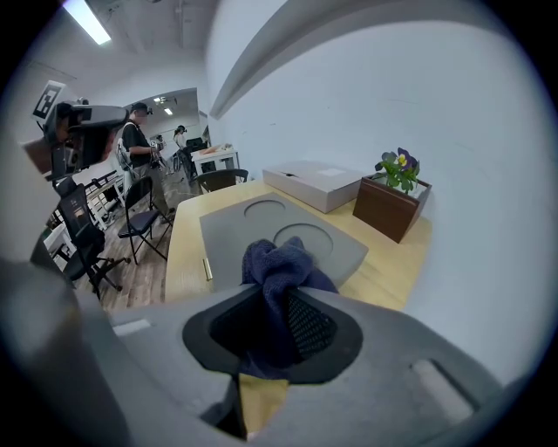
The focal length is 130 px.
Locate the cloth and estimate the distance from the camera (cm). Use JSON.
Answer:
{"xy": [281, 264], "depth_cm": 9.9}

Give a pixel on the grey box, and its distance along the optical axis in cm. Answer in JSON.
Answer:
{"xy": [261, 230], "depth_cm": 20.6}

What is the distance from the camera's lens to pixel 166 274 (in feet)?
0.637

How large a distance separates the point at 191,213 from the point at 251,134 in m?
1.029

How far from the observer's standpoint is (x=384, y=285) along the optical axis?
154 millimetres

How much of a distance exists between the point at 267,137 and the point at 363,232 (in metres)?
0.919

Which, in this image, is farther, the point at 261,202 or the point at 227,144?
the point at 227,144

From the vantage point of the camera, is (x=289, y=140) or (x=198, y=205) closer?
(x=198, y=205)

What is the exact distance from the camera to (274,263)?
0.325ft

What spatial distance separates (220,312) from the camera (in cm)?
6.3

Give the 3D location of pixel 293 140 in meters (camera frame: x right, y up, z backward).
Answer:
(0.094, 0.445, -0.660)

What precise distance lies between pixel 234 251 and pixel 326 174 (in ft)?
1.145

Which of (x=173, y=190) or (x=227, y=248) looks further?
(x=173, y=190)

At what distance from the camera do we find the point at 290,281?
96mm

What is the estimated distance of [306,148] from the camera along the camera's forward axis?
0.604 m

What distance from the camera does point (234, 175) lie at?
1.145 meters

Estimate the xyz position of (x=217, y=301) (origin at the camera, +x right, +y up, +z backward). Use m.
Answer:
(-0.037, -0.051, -0.073)

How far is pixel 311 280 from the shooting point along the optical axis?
0.105 metres

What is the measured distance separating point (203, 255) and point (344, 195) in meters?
0.359
